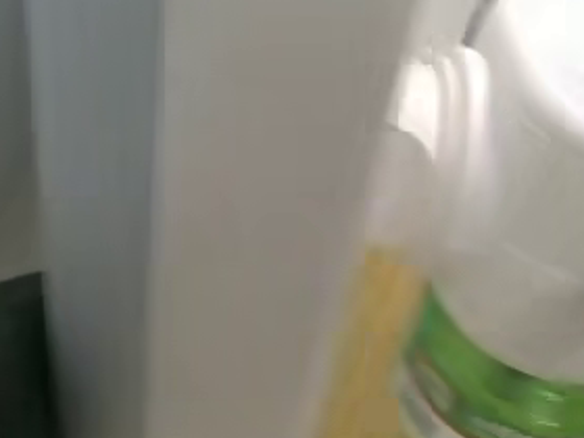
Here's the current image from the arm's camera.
1. Which is farther from the spot the photo was taken from, the spot at pixel x=547, y=268 or the spot at pixel x=322, y=155? Reply in plain English.
The spot at pixel x=547, y=268, I'd say.
2. Is the spot at pixel x=151, y=178 out past 4 cm from the camera? (Y/N)
Y
3. what depth is the spot at pixel x=138, y=40 at
A rough figure will do. Reply in plain English.
It's 6 cm away.
4. Which sits closer to the camera, the spot at pixel x=570, y=351 or the spot at pixel x=201, y=65, in this frame? Reply in plain English.
It's the spot at pixel x=201, y=65.
5. How far back from the lens is the spot at pixel x=315, y=205? A rough figure will do. Reply in plain English.
7 cm or so.
